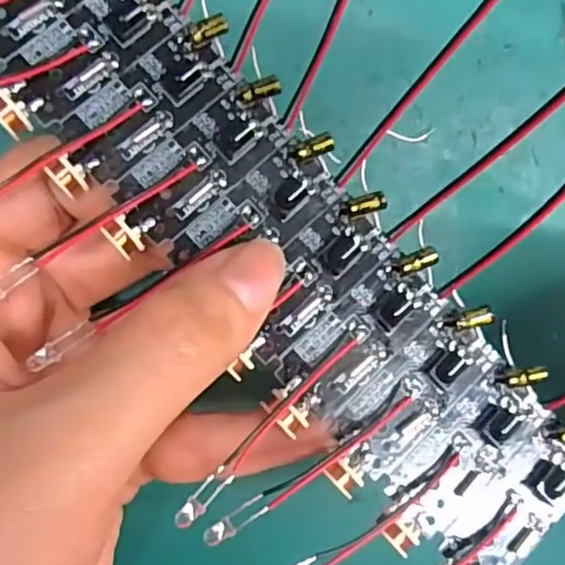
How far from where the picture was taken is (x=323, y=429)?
125mm

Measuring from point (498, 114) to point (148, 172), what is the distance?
10.9 cm

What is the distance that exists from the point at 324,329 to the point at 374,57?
89mm

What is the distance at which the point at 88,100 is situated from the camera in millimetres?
123

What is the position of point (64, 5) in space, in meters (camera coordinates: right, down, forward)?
(-0.043, -0.055, 0.125)

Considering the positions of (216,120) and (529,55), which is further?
(529,55)

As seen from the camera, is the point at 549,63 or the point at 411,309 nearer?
the point at 411,309

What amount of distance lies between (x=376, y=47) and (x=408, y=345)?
9.1 centimetres

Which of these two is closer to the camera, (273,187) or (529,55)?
(273,187)

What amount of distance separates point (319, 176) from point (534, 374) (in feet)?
0.194

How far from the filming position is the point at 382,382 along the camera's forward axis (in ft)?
0.417

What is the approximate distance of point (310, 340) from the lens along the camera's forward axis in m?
0.126

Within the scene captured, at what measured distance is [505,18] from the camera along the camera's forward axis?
17.9cm

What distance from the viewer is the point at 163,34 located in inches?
5.04

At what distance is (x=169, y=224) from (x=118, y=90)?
0.094 feet

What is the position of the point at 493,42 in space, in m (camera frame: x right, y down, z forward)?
(0.060, -0.068, 0.180)

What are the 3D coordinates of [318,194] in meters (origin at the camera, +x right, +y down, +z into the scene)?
(0.007, -0.018, 0.130)

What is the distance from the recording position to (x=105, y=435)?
0.316ft

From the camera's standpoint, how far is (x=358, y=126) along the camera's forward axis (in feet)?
0.581

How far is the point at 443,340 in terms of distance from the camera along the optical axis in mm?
131

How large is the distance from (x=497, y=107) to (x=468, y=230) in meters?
0.036
